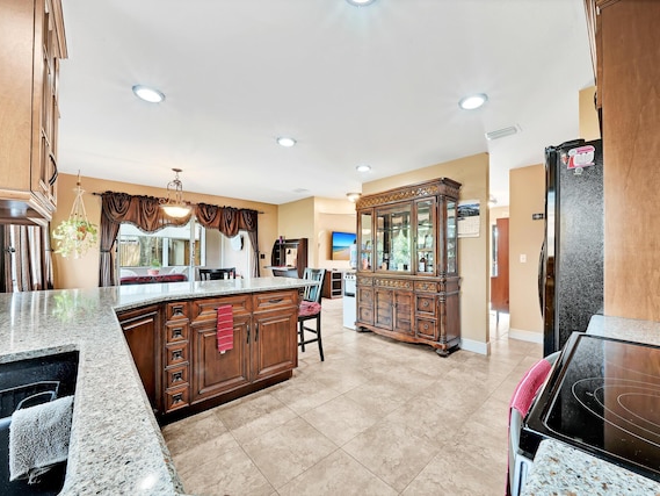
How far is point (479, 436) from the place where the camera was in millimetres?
1876

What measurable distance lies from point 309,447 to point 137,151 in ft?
12.7

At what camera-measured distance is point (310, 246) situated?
6.78 m

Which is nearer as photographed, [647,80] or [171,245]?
[647,80]

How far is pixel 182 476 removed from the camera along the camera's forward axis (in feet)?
5.42

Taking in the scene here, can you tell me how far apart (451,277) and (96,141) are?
14.5 ft

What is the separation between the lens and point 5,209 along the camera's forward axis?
4.97 feet

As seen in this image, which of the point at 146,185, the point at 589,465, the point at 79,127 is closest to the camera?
the point at 589,465

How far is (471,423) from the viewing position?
2013mm

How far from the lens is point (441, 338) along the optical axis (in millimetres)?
3325

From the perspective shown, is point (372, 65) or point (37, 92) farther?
point (372, 65)

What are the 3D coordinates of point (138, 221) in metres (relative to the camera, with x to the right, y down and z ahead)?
(-3.50, -0.49, 5.54)

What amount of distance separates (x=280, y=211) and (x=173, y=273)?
287 cm

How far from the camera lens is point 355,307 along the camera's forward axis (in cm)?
450

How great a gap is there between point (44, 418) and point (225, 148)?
3.31m

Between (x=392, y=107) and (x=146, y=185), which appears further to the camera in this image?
(x=146, y=185)

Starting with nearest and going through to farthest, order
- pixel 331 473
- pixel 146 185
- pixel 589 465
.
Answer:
pixel 589 465
pixel 331 473
pixel 146 185

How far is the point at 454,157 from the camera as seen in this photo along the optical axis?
11.9ft

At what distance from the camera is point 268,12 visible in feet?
5.02

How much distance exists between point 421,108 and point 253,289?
210 cm

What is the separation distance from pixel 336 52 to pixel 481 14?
82 cm

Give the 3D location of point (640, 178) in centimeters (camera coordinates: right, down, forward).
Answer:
(126, -28, 111)

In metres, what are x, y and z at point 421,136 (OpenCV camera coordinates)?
(0.98, -1.18, 3.04)
